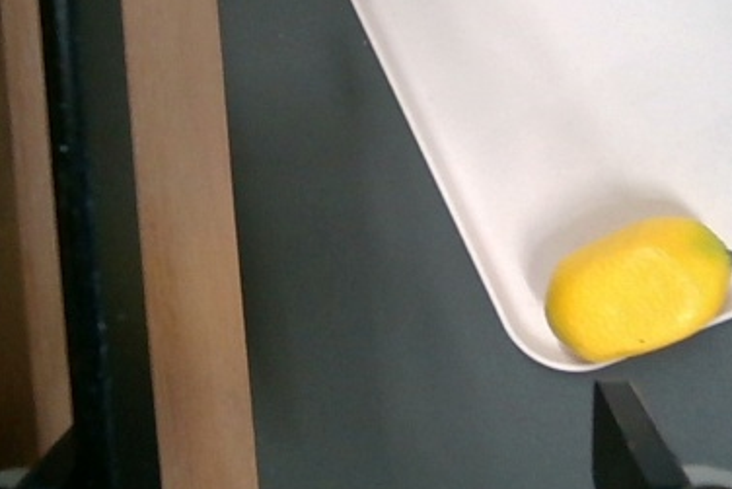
The width of the small yellow lemon at 637,287 is 5 cm.
From one end to the other, the small yellow lemon at 637,287 is roughly 8 cm.
